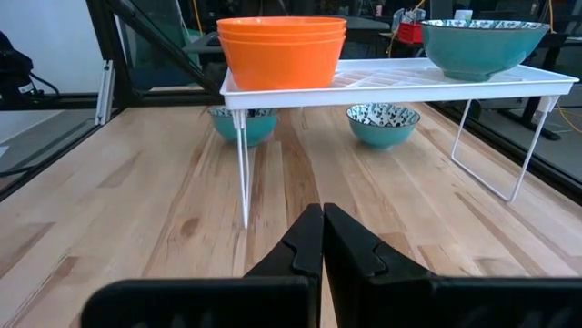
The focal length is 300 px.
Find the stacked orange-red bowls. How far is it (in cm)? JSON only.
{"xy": [283, 49], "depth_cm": 26.2}
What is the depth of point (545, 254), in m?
0.29
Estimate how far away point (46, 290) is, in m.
0.26
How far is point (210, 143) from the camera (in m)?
0.53
